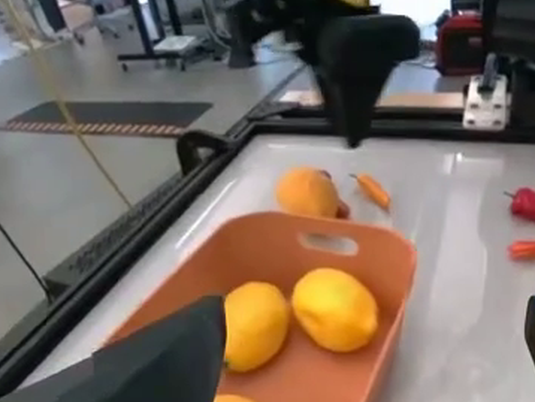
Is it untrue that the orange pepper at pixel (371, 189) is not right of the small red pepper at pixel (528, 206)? no
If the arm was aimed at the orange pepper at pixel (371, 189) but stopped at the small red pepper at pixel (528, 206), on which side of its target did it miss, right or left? right
